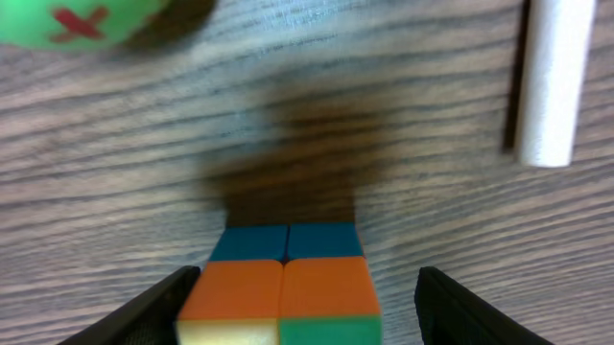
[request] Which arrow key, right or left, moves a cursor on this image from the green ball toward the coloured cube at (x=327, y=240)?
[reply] right
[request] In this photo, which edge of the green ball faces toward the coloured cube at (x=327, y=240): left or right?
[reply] right
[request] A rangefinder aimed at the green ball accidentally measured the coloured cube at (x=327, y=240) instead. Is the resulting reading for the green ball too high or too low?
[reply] too high
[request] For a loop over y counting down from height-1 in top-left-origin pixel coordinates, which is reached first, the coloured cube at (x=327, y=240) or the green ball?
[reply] the coloured cube
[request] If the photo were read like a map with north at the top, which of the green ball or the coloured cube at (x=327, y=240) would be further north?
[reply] the green ball
